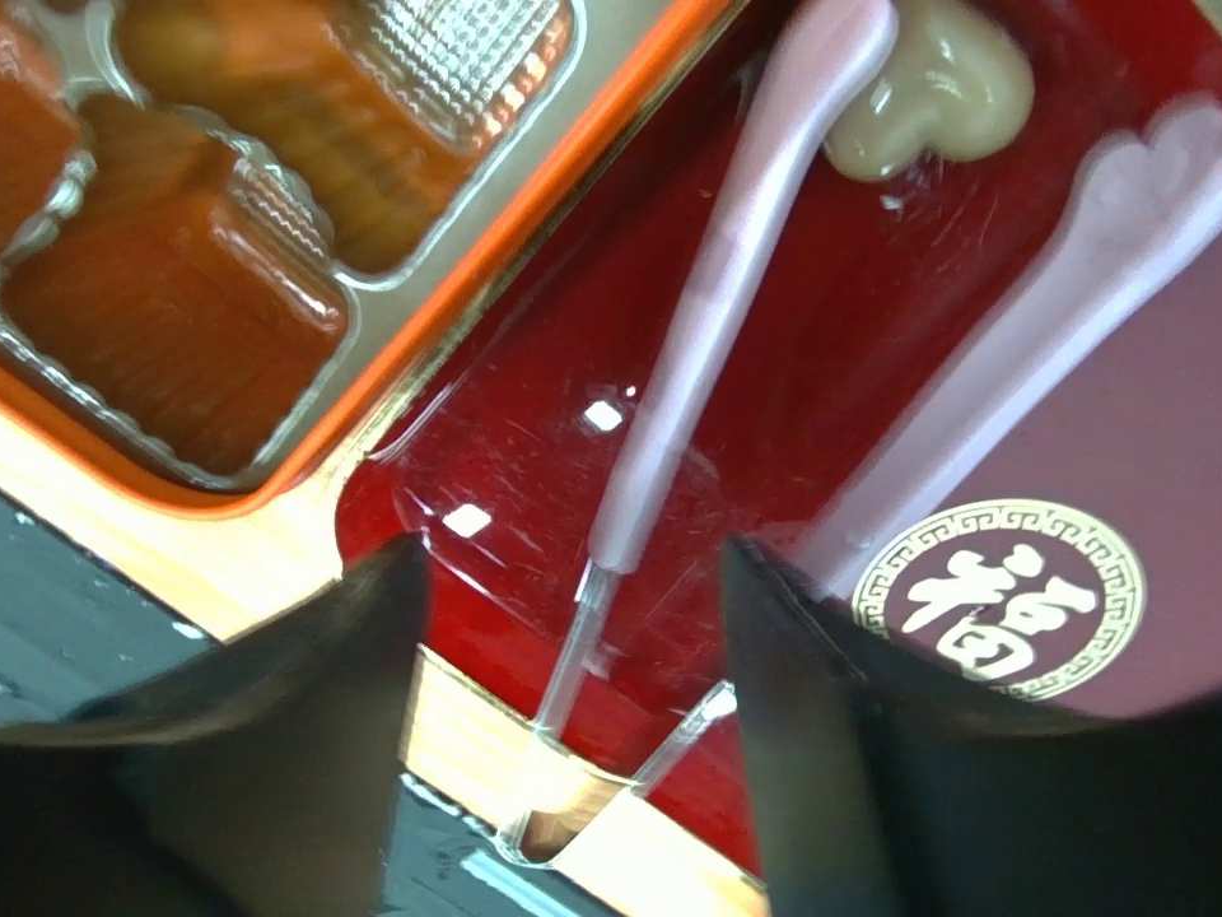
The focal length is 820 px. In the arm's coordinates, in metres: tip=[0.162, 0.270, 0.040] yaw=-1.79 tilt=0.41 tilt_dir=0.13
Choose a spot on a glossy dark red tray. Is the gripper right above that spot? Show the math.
Glossy dark red tray: pixel (1109, 497)
Going straight down, the gripper lands at: (588, 487)
Offset right in the picture ~ 0.098 m
Offset up in the picture ~ 0.005 m
Picture right, in the arm's axes = (cos(yaw), sin(yaw)) = (cos(-1.79), sin(-1.79)) = (-0.217, -0.976)
Picture up, in the arm's axes = (-sin(yaw), cos(yaw)) = (0.976, -0.217)
Move = offset right * picture right + offset up * picture up = 0.098 * (-0.217, -0.976) + 0.005 * (0.976, -0.217) = (-0.016, -0.097) m
Target = tip + move = (0.162, 0.270) + (-0.016, -0.097) = (0.146, 0.173) m
Distance to move = sqrt((-0.016)**2 + (-0.097)**2) = 0.098 m
Lined up (within 0.02 m)? 0.098 >= 0.02, so no
